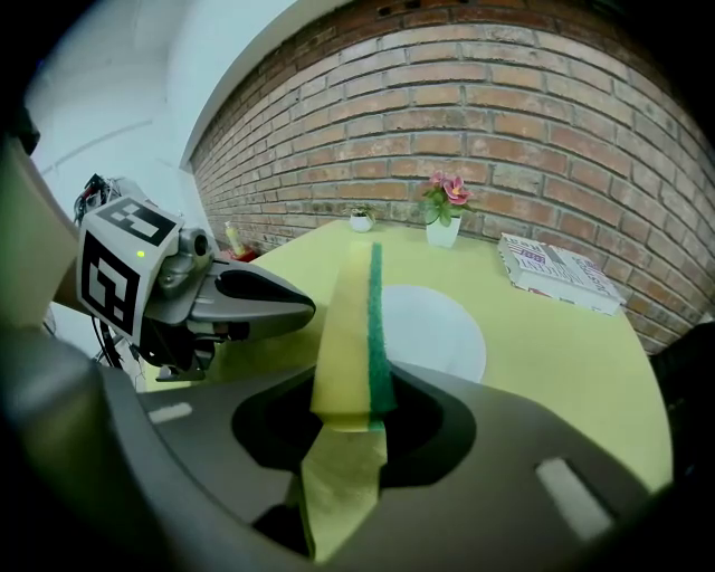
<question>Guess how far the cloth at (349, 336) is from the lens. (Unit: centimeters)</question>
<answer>9.7 cm.</answer>
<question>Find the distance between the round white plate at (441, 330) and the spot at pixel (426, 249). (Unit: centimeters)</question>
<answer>20.6 cm.</answer>
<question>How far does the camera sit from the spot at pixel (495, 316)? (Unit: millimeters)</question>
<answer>176 mm.</answer>
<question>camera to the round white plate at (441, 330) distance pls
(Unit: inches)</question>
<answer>6.6 in.</answer>
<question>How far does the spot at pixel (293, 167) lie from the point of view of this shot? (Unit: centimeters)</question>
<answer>54.0 cm.</answer>
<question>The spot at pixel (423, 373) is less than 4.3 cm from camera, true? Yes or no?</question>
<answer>No.</answer>
